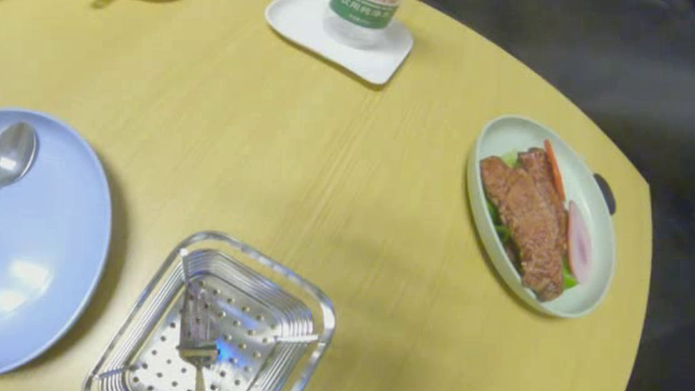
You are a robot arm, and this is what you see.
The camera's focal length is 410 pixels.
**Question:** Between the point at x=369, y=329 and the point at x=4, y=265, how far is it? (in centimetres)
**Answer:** 26.7 cm

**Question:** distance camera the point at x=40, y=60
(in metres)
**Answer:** 0.288 m

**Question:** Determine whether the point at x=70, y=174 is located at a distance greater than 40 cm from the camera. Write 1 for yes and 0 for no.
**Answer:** 0

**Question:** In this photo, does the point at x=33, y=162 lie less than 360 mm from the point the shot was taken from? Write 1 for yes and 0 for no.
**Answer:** 1

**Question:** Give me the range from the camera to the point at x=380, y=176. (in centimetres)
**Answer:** 33.3 cm

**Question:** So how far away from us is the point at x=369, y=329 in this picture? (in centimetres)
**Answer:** 27.5 cm

